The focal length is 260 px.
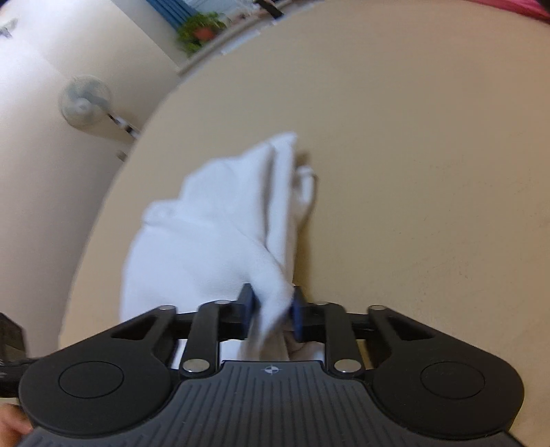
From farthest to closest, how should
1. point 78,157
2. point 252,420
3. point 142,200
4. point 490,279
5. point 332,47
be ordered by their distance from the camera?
point 78,157 > point 142,200 > point 332,47 > point 490,279 > point 252,420

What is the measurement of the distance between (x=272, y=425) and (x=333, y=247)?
0.629 feet

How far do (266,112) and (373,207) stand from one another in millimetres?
301

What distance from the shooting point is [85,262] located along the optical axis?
639 millimetres

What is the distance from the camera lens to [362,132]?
27.7cm

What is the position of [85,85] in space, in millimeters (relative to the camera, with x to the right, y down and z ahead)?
(-1392, -1050, 1248)

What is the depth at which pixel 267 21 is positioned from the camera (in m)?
1.358

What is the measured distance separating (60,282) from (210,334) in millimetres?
1791

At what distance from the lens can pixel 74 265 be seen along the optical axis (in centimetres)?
131.2

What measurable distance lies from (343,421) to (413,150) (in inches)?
9.97

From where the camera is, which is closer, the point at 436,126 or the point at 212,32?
the point at 436,126

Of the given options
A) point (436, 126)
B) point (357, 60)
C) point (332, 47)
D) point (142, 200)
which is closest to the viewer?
point (436, 126)

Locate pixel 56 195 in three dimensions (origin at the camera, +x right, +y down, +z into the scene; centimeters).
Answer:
(-153.5, -24.0, 129.3)

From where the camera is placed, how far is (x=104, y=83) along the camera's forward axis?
4.388ft

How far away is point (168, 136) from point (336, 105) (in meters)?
0.587

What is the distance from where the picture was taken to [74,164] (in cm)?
144.1

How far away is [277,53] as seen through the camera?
62.0cm

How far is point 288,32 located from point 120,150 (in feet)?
5.804

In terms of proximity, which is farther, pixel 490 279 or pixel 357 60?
pixel 357 60

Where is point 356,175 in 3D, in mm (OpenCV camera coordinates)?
(82, -55, 250)

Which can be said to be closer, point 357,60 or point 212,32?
point 357,60

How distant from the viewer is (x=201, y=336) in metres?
0.073

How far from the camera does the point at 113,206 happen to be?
0.713 m
